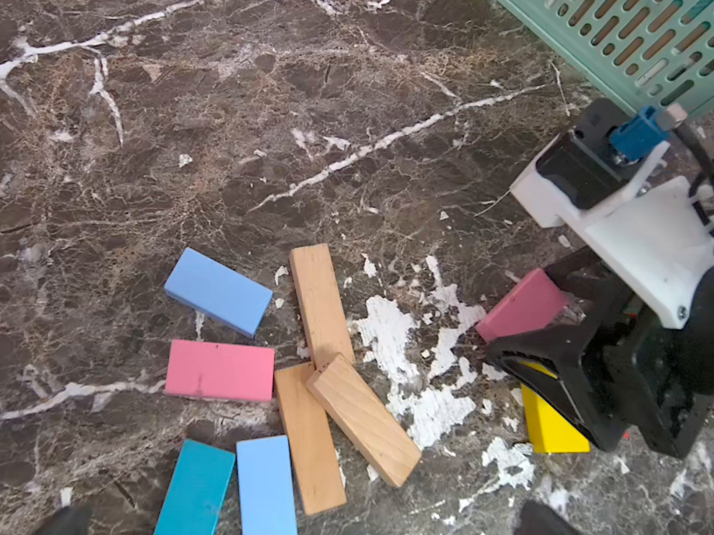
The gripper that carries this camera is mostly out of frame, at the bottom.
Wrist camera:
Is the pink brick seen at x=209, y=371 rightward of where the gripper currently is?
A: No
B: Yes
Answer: A
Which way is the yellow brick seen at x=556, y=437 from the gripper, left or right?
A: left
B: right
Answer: B
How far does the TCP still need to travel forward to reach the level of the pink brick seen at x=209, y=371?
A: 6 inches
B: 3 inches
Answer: A
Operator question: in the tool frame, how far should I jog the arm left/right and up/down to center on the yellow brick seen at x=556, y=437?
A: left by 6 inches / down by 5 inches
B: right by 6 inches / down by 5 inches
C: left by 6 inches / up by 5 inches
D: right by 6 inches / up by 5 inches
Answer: B
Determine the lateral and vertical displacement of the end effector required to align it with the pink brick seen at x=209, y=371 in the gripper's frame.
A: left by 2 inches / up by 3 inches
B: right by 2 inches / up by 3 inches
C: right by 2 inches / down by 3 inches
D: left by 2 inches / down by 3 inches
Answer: D
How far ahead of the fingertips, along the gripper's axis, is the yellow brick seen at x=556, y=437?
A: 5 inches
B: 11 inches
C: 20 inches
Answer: A
